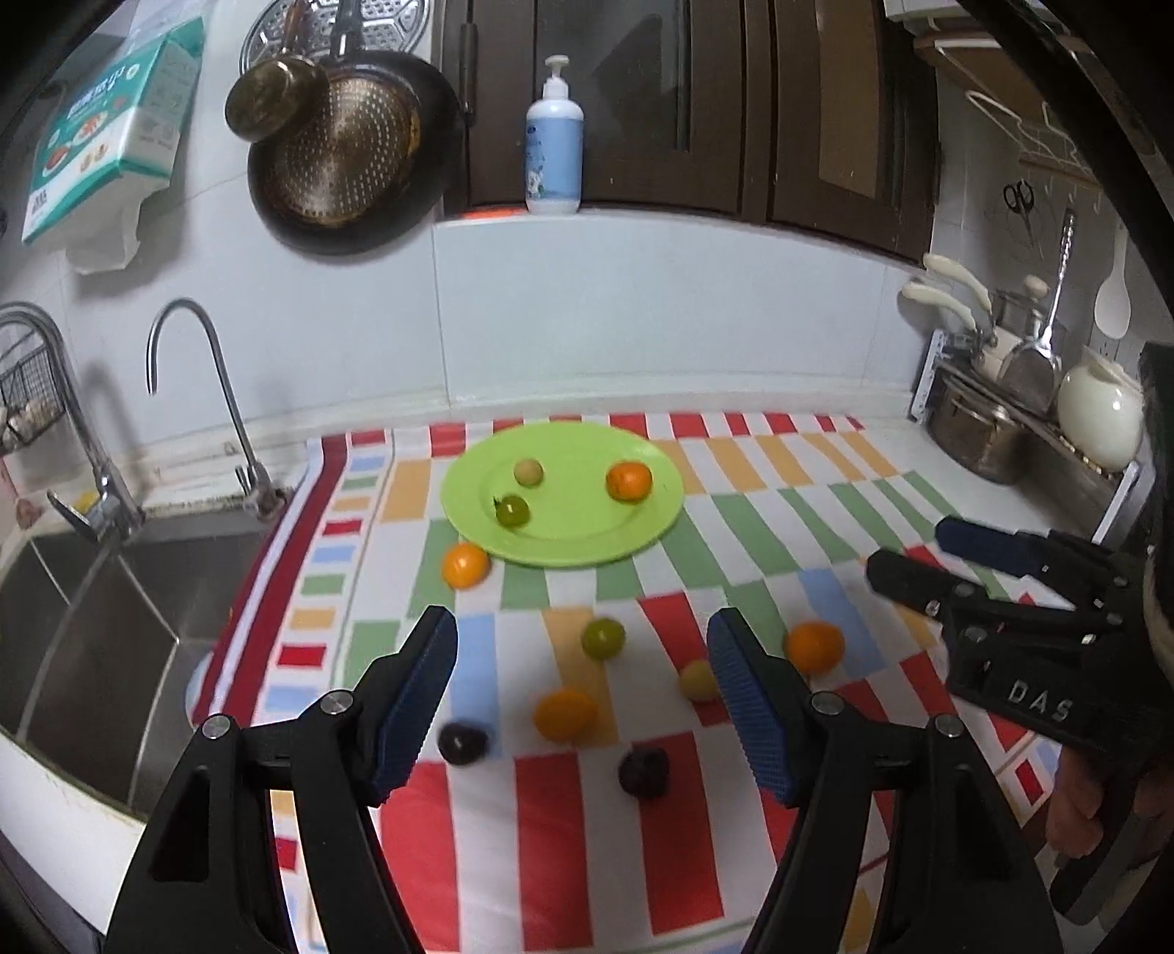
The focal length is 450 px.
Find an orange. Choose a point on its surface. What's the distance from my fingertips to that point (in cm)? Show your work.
Where the fingertips would meet: pixel (581, 615), depth ≈ 13.1 cm
Orange: pixel (629, 481), depth ≈ 38.8 cm
Ahead = object depth - fingertip depth = 38.8 - 13.1 = 25.7 cm
Right of the fingertips ≈ 4.2 cm
Down from the fingertips ≈ -4.9 cm
Distance = sqrt(ahead^2 + right^2 + down^2) = sqrt(25.7^2 + 4.2^2 + (-4.9)^2) = 26.5 cm
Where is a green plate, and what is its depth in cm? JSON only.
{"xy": [580, 547], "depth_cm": 35.0}
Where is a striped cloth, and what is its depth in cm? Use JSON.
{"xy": [661, 845], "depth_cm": 18.0}
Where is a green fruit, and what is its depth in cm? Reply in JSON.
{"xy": [512, 511], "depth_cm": 36.7}
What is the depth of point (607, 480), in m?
0.399
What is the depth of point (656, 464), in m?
0.438
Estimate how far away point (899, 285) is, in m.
0.484
